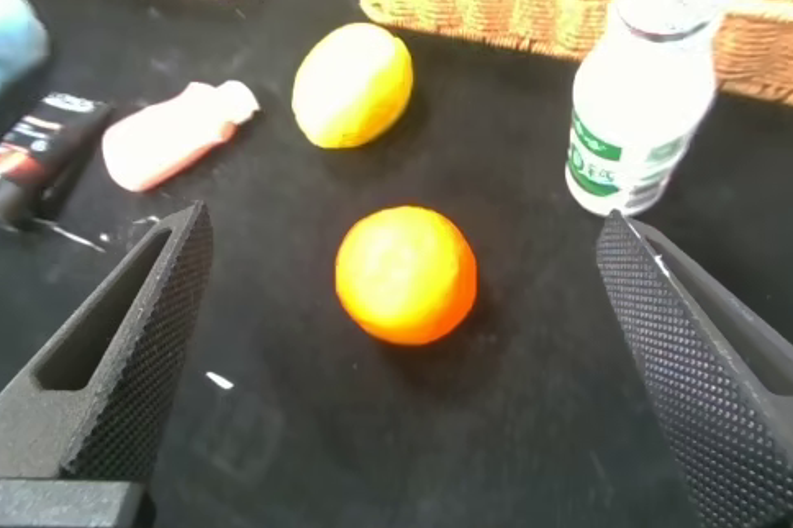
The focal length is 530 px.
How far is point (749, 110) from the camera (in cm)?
28.6
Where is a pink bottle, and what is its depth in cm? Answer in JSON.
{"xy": [156, 141], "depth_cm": 37.7}
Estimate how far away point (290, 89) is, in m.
0.385
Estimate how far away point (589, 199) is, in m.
0.284
